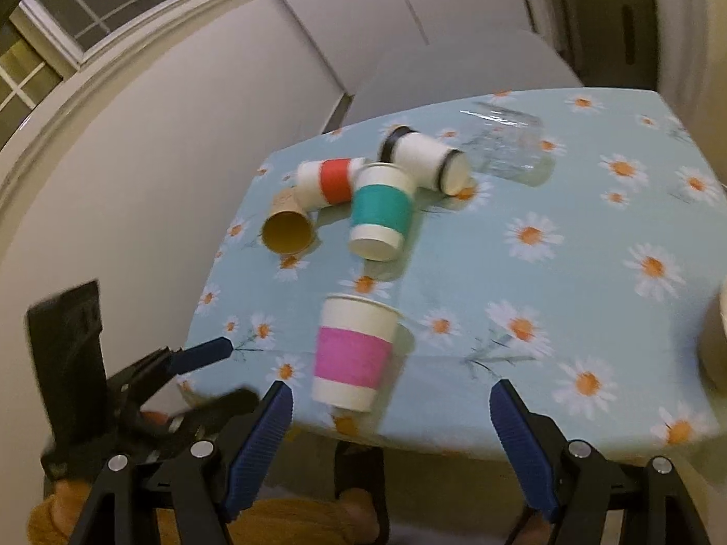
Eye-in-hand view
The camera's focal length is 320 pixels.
> From the teal-banded cup at [380, 212], in which camera directions and by how much does the black-rimmed cup at [426, 161] lie? Left/right, up/down, forward/back please. (Unit: m)
0.050 meters right / 0.064 meters up / 0.007 meters forward
> In image coordinates, is the brown cup at [288, 229] located right or left of the black-rimmed cup at [426, 161]?
Left
> Is the teal-banded cup at [380, 212] narrow enough for the robot's fingers, which open to 0.04 meters? (yes/no)
No
